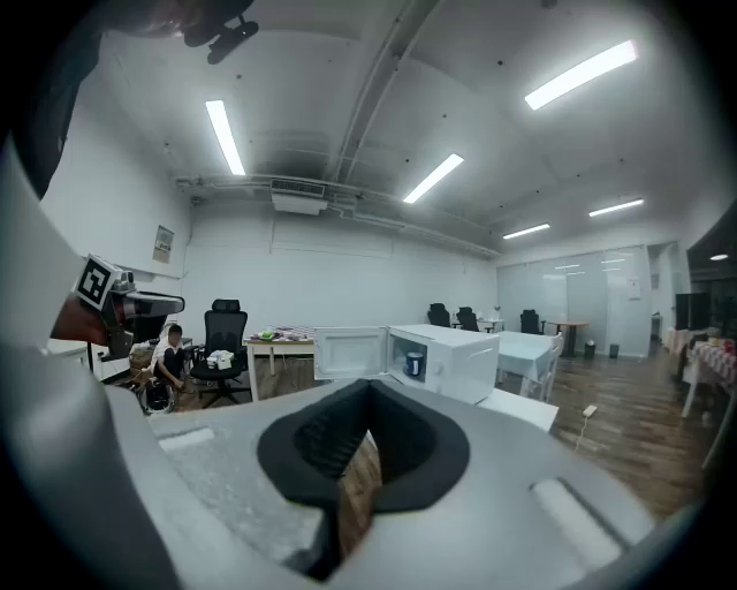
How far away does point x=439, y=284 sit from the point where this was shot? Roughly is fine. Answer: Estimated at 15 ft.
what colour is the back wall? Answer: the back wall is white.
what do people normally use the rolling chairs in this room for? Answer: they're for sitting on, usually while working at a desk.
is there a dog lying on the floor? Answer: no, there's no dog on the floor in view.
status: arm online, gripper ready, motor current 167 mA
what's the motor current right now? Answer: 167 mA
